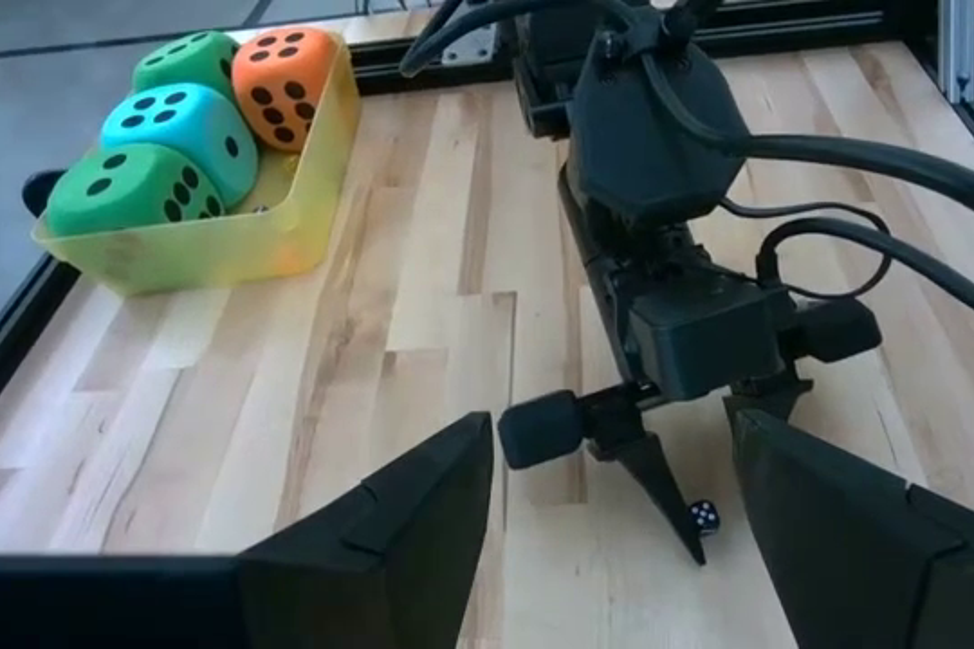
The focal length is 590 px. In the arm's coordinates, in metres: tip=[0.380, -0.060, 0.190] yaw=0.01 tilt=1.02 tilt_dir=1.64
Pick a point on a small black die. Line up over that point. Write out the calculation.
Small black die: at (706, 514)
Where the gripper would land: (631, 642)
Gap right in the picture ≈ 0.041 m
Gap up in the picture ≈ 0.054 m
Picture right, in the arm's axes = (cos(yaw), sin(yaw)) = (cos(0.01), sin(0.01)) = (1.000, 0.010)
Picture up, in the arm's axes = (-sin(yaw), cos(yaw)) = (-0.010, 1.000)
Move = gap right * picture right + gap up * picture up = 0.041 * (1.000, 0.010) + 0.054 * (-0.010, 1.000) = (0.040, 0.054) m
New position = tip + move = (0.380, -0.060) + (0.040, 0.054) = (0.420, -0.006) m
Length of the move = sqrt(0.040^2 + 0.054^2) = 0.067 m
Already lined up (within 0.02 m)? 0.067 >= 0.02, so no
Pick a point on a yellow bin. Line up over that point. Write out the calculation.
Yellow bin: at (260, 244)
Where the gripper would land: (631, 642)
Gap right in the picture ≈ -0.241 m
Gap up in the picture ≈ 0.247 m
Picture right, in the arm's axes = (cos(yaw), sin(yaw)) = (cos(0.01), sin(0.01)) = (1.000, 0.010)
Picture up, in the arm's axes = (-sin(yaw), cos(yaw)) = (-0.010, 1.000)
Move = gap right * picture right + gap up * picture up = -0.241 * (1.000, 0.010) + 0.247 * (-0.010, 1.000) = (-0.243, 0.245) m
New position = tip + move = (0.380, -0.060) + (-0.243, 0.245) = (0.137, 0.185) m
Length of the move = sqrt((-0.243)^2 + 0.245^2) = 0.345 m
Already lined up (within 0.02 m)? 0.345 >= 0.02, so no
